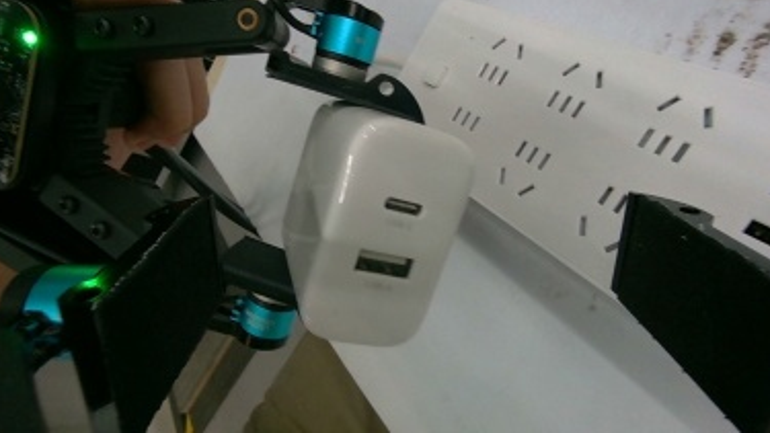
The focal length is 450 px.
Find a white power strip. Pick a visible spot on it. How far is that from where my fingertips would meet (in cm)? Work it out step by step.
Where the fingertips would meet: pixel (404, 212), depth ≈ 11.2 cm
White power strip: pixel (590, 134), depth ≈ 17.8 cm
Forward = object depth − fingertip depth = 17.8 − 11.2 = 6.6 cm
Right of the fingertips ≈ 8.0 cm
Down from the fingertips ≈ -2.7 cm
Straight-line distance = √(forward² + right² + down²) = √(6.6² + 8.0² + (-2.7)²) = 10.7 cm
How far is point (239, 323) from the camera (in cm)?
12.1
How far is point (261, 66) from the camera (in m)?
0.45
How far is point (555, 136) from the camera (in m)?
0.19
